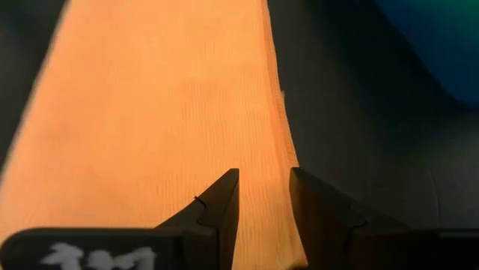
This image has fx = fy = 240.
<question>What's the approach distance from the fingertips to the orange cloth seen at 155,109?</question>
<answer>57 millimetres.</answer>
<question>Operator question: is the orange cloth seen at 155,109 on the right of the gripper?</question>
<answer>No.</answer>
